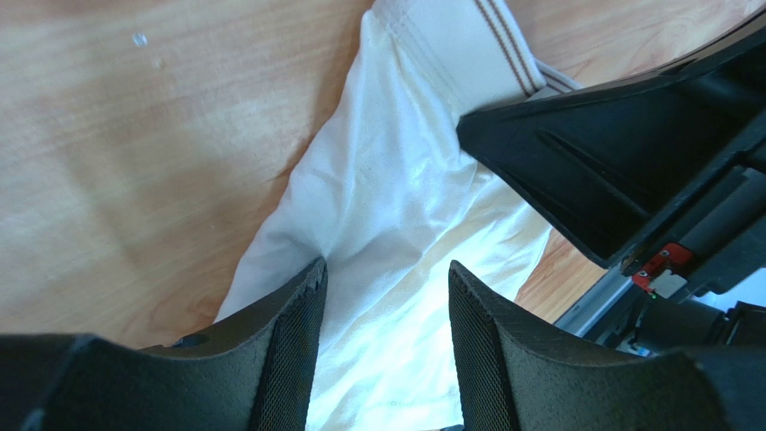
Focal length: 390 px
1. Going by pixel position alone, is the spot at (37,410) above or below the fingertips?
below
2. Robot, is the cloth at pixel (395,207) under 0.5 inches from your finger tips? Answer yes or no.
no
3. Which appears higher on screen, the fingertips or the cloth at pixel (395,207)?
the cloth at pixel (395,207)
